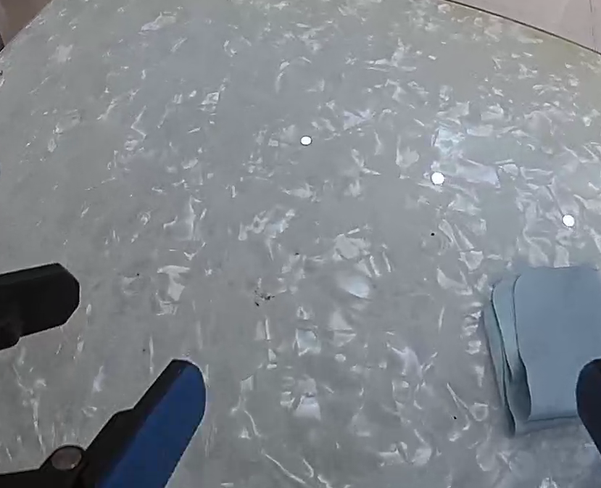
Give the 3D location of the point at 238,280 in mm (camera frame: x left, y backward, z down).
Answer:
(31, -221, 18)

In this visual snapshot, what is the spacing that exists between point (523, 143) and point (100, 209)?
0.261 meters

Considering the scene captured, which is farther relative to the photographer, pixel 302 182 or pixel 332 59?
pixel 332 59

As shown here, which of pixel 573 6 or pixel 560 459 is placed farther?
pixel 573 6

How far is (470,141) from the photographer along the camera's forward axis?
0.247 meters

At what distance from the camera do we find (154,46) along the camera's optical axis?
310mm

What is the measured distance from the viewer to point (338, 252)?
0.731 feet

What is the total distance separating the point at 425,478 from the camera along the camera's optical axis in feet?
0.558

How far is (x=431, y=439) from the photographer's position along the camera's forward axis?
0.583ft

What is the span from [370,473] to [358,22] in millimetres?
298

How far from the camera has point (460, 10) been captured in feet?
1.007

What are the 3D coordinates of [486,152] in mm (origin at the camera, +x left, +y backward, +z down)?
(-109, -243, -55)

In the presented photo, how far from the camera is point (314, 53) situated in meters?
0.290

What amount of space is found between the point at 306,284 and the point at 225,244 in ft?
0.158

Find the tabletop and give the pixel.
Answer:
(259, 205)

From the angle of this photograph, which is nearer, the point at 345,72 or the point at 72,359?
the point at 72,359

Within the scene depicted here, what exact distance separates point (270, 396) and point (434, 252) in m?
0.108

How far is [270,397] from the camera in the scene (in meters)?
0.194
